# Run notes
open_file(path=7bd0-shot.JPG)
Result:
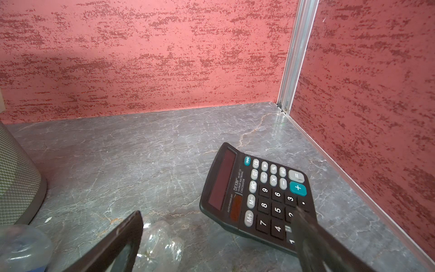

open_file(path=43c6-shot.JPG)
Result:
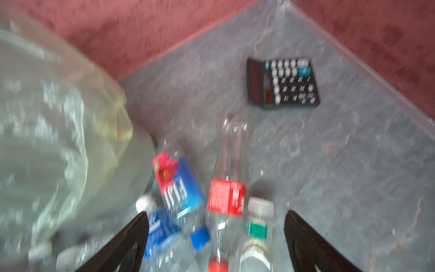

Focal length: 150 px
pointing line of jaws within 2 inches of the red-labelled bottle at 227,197 No.
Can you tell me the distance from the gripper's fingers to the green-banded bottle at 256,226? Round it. About 7 inches.
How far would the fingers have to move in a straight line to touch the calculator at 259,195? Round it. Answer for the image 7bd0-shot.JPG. About 5 inches.
